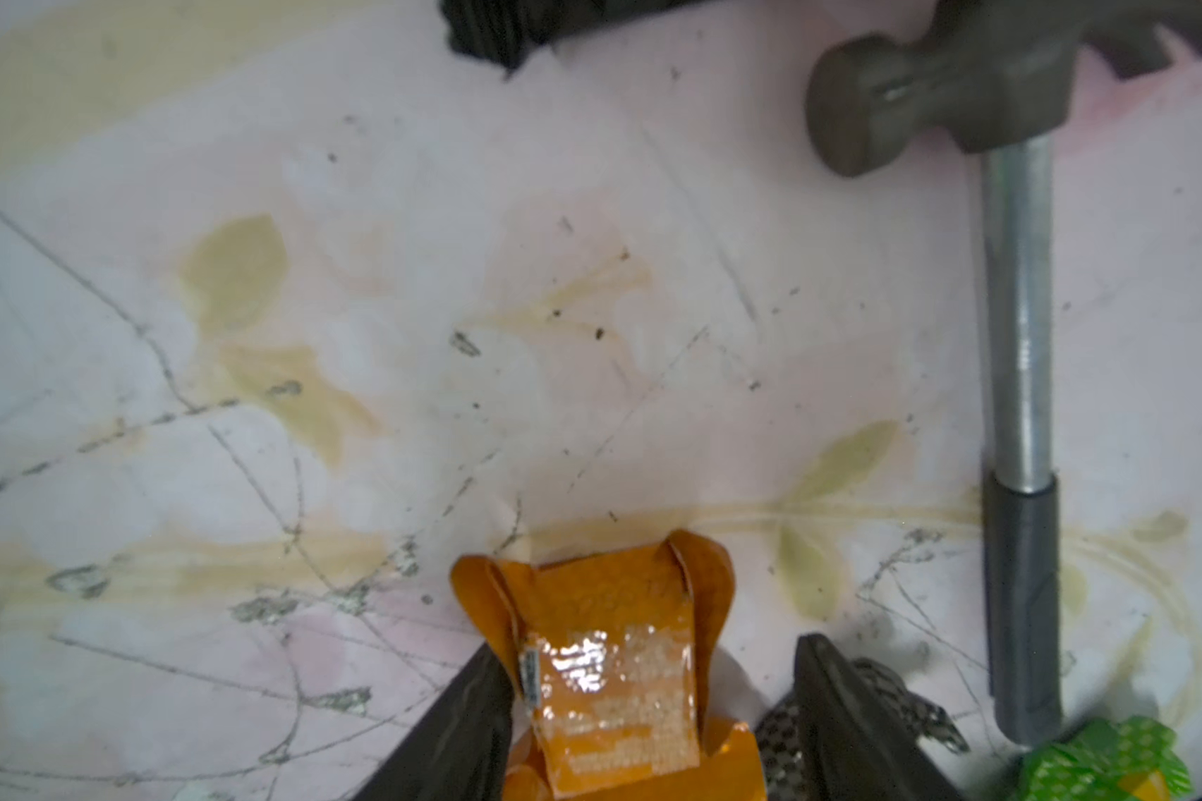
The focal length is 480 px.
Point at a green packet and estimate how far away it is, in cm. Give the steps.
Pixel: (1105, 781)
Edge pixels: (1021, 773), (1188, 773)
Size in pixels = 1188 − 1021 = 167 px
Real size ≈ 4.9 cm
Distance = focal length × real size / size in pixels = 480 × 4.9 / 167 = 14.1 cm
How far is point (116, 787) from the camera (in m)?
0.096
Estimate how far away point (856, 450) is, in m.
0.103
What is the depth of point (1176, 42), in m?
0.087
